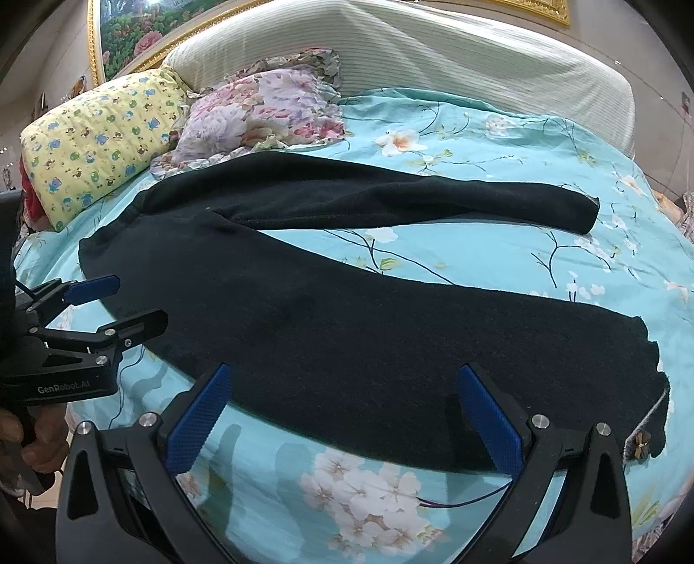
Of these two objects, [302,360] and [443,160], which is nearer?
[302,360]

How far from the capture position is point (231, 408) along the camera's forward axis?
0.441ft

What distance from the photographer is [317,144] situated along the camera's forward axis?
446 millimetres

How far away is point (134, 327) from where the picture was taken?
120mm

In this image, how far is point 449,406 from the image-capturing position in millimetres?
115

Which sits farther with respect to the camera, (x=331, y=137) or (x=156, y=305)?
(x=331, y=137)

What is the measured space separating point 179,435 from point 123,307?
221mm

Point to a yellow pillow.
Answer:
[100, 143]

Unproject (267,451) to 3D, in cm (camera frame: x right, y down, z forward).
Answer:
(-4.0, 8.4, 11.3)

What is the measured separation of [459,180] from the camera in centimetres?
24.6

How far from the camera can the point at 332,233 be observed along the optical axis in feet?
0.828

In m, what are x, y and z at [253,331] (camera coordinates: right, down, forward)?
(-0.062, 0.030, 0.169)

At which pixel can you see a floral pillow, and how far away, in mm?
[265,113], 447 mm

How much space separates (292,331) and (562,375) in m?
0.166

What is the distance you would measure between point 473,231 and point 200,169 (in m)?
0.386

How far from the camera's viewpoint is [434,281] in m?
0.186

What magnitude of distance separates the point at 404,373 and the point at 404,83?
1.990 feet

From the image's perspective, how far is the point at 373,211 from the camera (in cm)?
25.5

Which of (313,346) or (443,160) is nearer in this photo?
(313,346)
